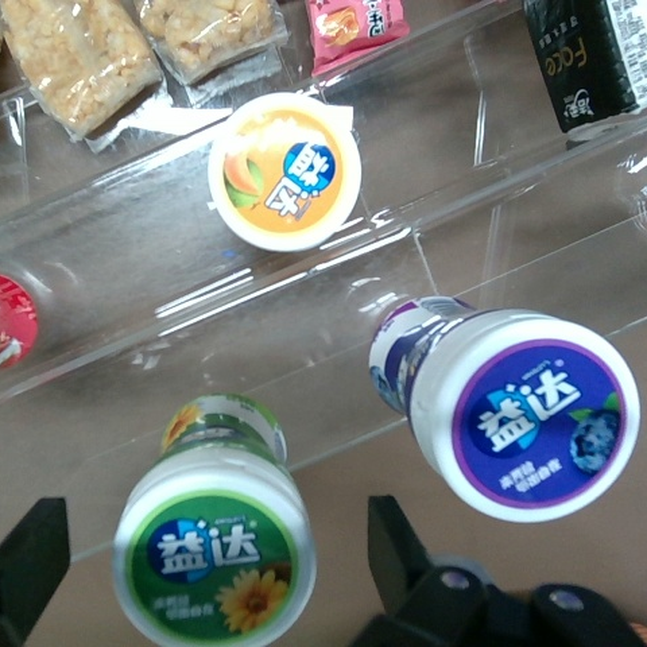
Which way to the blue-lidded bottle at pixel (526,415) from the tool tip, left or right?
For the blue-lidded bottle at pixel (526,415), it's right.

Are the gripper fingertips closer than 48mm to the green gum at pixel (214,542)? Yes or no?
yes

